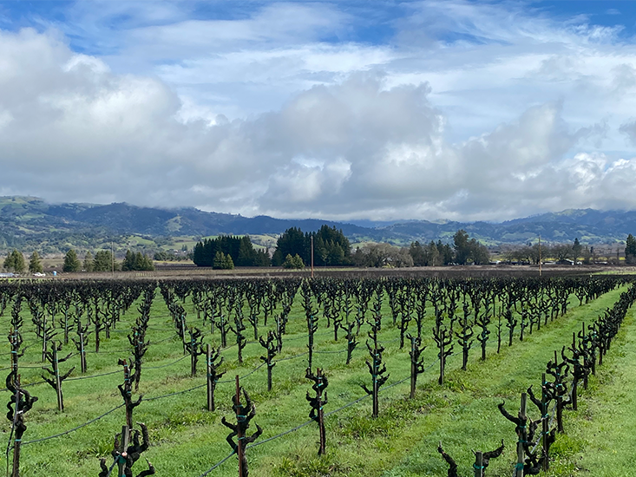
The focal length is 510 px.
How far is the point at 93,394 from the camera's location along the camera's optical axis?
17.1 meters

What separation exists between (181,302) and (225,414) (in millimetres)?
38339

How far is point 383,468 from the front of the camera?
1035 centimetres

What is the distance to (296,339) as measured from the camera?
27695 mm

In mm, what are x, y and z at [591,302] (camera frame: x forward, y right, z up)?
(46199, 24927, -5840)

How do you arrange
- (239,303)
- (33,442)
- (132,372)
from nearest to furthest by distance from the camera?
(33,442) < (132,372) < (239,303)

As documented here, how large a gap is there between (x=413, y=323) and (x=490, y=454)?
25570 mm

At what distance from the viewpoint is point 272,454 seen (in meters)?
11.1

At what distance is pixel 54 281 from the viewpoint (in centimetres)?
7439

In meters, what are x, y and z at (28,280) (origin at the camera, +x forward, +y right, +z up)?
(76.81, -44.16, -6.45)

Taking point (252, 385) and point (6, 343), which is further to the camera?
point (6, 343)

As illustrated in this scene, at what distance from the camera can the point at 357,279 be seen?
72272 millimetres

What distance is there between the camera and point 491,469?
10.2 meters

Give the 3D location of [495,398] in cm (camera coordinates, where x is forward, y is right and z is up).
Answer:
(1511, 529, -479)

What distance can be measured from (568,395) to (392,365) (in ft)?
26.4

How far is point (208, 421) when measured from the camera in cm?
1357

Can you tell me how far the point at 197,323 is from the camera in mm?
36241

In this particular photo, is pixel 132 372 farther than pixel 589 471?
Yes

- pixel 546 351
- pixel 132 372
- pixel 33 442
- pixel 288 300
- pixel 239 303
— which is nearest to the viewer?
pixel 33 442

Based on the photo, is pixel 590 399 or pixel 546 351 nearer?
pixel 590 399

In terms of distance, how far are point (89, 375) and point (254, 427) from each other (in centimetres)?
1051

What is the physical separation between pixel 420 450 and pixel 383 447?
2.65 feet

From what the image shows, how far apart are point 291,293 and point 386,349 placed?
2523 cm
